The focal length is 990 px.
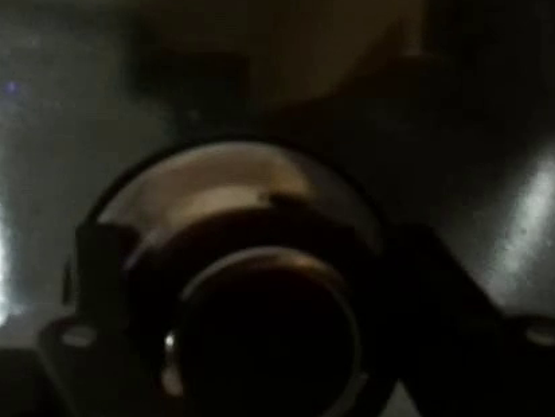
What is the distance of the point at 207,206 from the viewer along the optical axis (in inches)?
6.03

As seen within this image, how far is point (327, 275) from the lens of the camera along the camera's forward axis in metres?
0.150

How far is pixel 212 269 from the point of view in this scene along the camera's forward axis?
0.147m

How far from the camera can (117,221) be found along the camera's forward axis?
0.159 m

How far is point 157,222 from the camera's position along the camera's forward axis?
0.505 feet

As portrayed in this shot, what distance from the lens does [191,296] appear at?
14.6 centimetres

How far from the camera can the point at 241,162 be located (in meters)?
0.161
